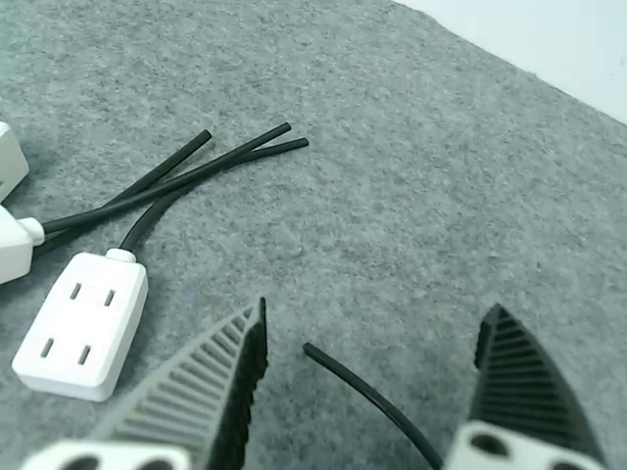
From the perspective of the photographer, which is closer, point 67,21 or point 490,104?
point 67,21

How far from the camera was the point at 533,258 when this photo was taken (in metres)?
0.219

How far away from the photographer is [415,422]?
0.166m

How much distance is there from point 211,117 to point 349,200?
0.256ft

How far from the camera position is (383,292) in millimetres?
189

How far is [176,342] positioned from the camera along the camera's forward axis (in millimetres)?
158

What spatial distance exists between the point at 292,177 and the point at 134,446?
149 millimetres

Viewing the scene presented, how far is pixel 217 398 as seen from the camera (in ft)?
0.291

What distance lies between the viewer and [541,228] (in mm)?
231

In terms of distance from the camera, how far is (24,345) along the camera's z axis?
128 millimetres

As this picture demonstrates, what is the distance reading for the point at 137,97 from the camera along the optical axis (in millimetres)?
208

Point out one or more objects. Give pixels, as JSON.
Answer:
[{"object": "black cord", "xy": [372, 397]}]

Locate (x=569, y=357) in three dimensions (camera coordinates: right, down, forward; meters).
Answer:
(0.114, 0.054, 0.196)

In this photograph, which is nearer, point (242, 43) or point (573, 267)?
point (573, 267)

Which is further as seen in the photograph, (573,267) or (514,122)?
(514,122)

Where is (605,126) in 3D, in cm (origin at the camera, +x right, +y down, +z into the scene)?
(19.6, -7.3, 29.4)

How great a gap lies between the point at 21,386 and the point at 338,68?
216 mm

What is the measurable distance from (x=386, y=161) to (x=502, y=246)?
0.071m
